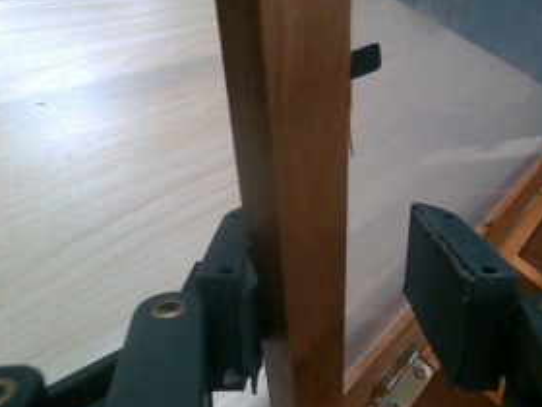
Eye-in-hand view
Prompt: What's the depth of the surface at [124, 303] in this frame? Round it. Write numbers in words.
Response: Eighteen centimetres

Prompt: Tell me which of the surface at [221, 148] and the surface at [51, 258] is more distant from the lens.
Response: The surface at [221, 148]

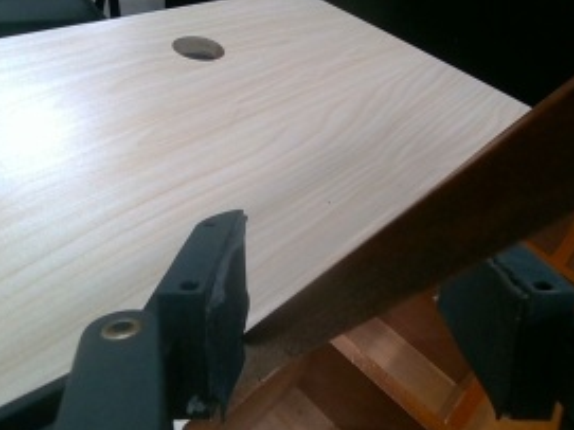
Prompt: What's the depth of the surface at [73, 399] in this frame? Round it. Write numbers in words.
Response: Six centimetres

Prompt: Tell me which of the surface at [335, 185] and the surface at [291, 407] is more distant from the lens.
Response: The surface at [335, 185]

